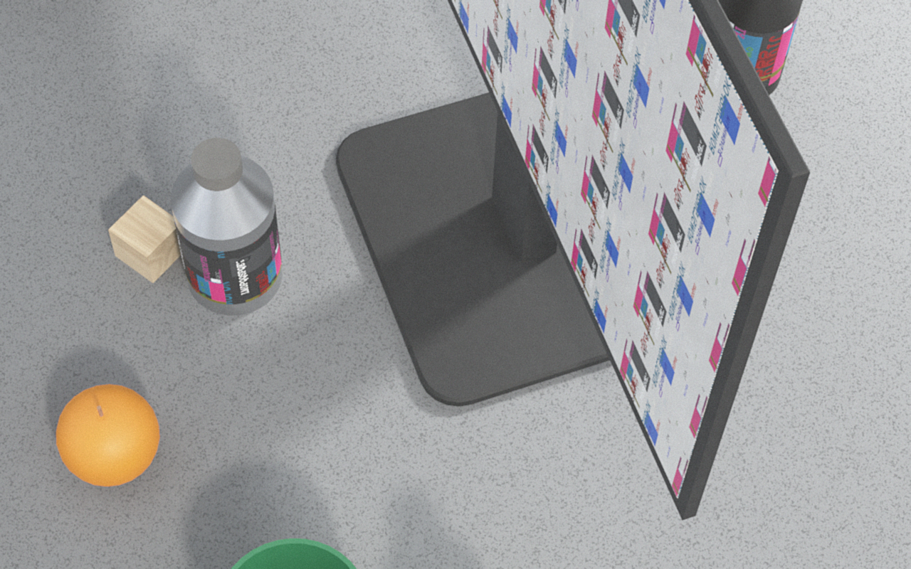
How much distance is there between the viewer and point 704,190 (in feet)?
2.733

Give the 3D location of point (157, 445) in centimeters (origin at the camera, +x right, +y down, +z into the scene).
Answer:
(-18.3, 9.9, 117.4)

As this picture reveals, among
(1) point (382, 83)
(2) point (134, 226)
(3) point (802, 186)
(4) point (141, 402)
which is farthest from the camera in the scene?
(1) point (382, 83)

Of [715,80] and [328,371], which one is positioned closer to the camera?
[715,80]

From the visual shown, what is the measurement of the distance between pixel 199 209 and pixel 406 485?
0.214 meters

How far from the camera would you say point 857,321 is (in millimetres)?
1257

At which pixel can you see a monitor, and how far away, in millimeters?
(622, 202), 959 millimeters

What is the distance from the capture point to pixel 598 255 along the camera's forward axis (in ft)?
3.387

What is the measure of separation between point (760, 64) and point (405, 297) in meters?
0.293

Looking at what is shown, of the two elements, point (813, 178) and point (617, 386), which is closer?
point (617, 386)

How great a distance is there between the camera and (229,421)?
1.212 meters

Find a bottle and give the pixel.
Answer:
(227, 229)

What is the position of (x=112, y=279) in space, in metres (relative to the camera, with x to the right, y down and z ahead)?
(-0.226, -0.003, 1.261)

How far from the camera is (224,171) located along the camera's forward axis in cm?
114.0

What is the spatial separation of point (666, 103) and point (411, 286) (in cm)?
43.0

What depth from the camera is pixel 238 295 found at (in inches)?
48.33

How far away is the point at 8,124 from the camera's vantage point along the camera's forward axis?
4.331 ft

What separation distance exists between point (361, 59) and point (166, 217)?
0.654 feet

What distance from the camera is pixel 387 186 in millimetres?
1289
